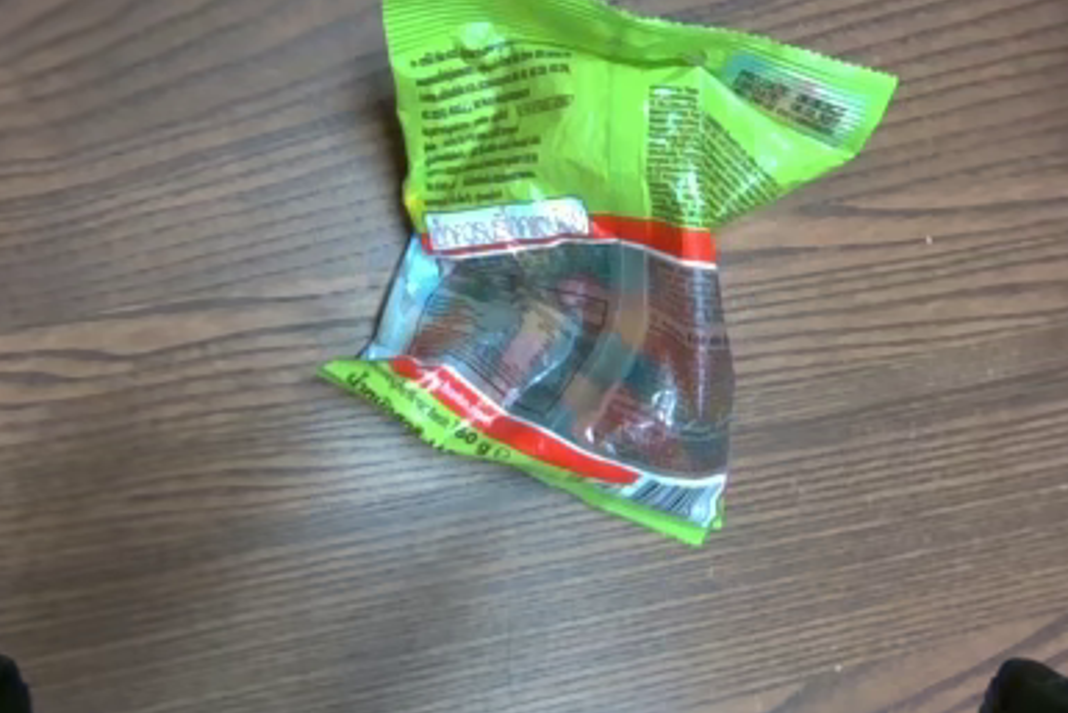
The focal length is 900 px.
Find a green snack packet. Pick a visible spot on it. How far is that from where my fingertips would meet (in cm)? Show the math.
Where the fingertips would meet: pixel (484, 710), depth ≈ 9.5 cm
Green snack packet: pixel (608, 126), depth ≈ 24.7 cm
Forward = object depth - fingertip depth = 24.7 - 9.5 = 15.2 cm
Right of the fingertips ≈ 3.3 cm
Down from the fingertips ≈ -10.7 cm
Distance = √(forward² + right² + down²) = √(15.2² + 3.3² + (-10.7)²) = 18.9 cm
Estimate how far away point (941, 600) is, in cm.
32.4
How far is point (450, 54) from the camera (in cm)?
24.6
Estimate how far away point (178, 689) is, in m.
0.28
